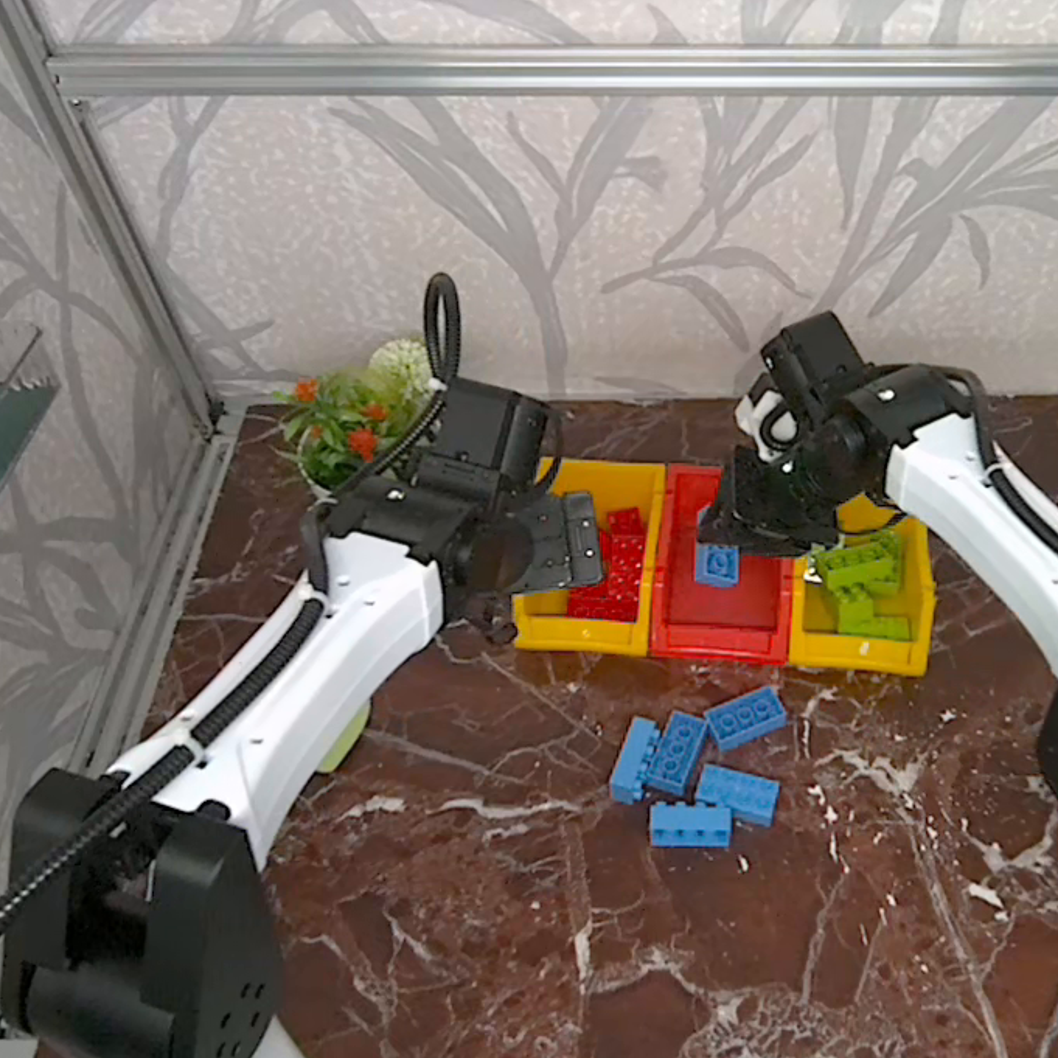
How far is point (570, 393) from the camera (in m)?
1.266
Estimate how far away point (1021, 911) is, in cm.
88.6
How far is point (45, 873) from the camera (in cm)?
41.9
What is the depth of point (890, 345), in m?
1.223
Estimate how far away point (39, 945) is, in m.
0.456
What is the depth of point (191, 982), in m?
0.440
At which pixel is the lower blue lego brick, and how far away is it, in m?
(690, 824), 0.906 m
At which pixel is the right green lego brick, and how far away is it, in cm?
(863, 617), 102.8 cm
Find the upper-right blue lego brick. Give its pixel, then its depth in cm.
(741, 721), 96.6 cm
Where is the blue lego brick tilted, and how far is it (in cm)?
(668, 763), 94.4 cm
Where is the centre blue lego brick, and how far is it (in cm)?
(752, 797), 93.2 cm
